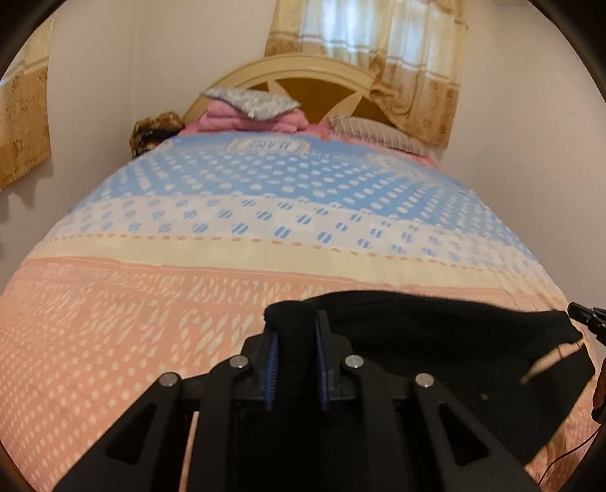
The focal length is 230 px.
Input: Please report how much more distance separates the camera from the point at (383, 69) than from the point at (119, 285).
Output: Approx. 89.9 centimeters
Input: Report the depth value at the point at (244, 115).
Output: Approx. 99.3 centimeters
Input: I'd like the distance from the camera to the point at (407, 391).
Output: Approx. 6.4 centimeters
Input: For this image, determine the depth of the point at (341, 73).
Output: Approx. 118.4 centimeters
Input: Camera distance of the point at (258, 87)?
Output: Approx. 125.3 centimeters
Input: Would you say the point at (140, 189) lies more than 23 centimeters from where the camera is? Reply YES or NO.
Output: YES
